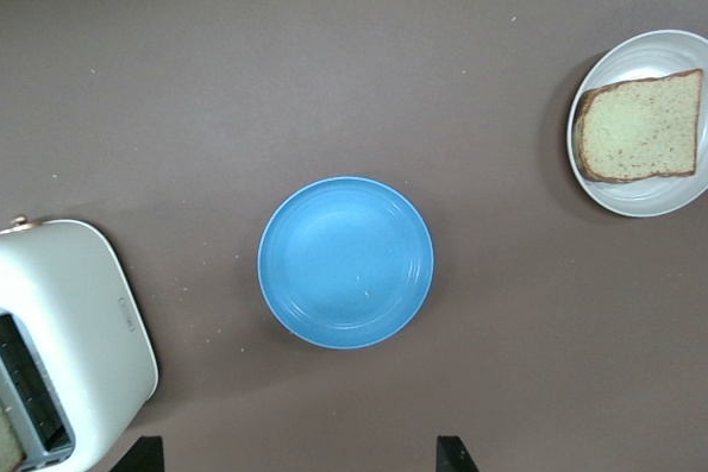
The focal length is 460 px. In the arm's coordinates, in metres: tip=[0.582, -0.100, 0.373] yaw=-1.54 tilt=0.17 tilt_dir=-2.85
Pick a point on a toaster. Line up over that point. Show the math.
Toaster: at (39, 299)
Going straight down, the gripper lands at: (307, 244)
Error right in the image ≈ -0.219 m
Error up in the image ≈ -0.009 m
Image right, in the arm's axes = (cos(yaw), sin(yaw)) = (cos(-1.54), sin(-1.54)) = (0.031, -1.000)
Image up, in the arm's axes = (-sin(yaw), cos(yaw)) = (1.000, 0.031)
Move = error right · image right + error up · image up = -0.219 · (0.031, -1.000) + (-0.009) · (1.000, 0.031) = (-0.016, 0.219) m
Goal = tip + move = (0.582, -0.100) + (-0.016, 0.219) = (0.566, 0.119) m
Length of the move = √((-0.016)² + 0.219²) = 0.220 m
Lined up to begin with (within 0.02 m)? 0.220 ≥ 0.02, so no
